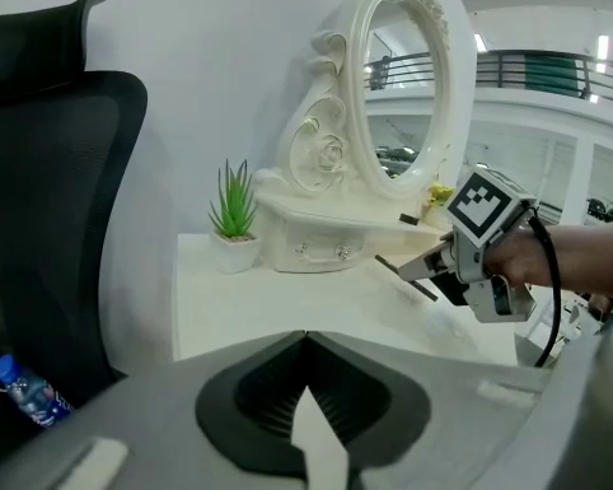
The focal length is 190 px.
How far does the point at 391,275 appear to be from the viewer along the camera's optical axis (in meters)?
0.35

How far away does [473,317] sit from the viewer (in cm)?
26.0

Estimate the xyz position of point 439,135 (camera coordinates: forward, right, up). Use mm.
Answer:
(557, 484, 391)

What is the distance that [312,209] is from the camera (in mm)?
271

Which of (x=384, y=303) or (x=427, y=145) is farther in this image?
(x=427, y=145)

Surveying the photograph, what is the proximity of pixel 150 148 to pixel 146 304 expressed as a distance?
328mm

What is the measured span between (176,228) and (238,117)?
0.25m

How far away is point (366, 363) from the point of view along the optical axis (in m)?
0.07

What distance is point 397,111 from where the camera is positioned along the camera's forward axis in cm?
276.8

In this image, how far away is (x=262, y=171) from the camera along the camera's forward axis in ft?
1.03

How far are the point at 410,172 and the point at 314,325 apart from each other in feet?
2.00

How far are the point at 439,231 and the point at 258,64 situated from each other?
68.1cm

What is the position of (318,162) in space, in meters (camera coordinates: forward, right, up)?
(0.335, 0.023, 0.152)

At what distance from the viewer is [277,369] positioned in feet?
0.26

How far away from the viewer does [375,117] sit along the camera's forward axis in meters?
3.32

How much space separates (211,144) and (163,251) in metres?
0.23

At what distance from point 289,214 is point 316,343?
0.16 m

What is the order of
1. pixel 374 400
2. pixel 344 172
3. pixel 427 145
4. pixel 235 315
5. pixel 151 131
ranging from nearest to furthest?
1. pixel 374 400
2. pixel 235 315
3. pixel 151 131
4. pixel 344 172
5. pixel 427 145

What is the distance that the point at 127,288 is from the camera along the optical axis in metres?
0.31

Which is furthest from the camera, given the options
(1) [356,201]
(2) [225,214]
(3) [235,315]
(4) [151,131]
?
(1) [356,201]

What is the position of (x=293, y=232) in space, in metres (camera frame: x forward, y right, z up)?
(0.247, -0.017, 0.016)

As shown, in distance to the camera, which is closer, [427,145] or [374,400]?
[374,400]

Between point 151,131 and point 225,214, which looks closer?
point 225,214
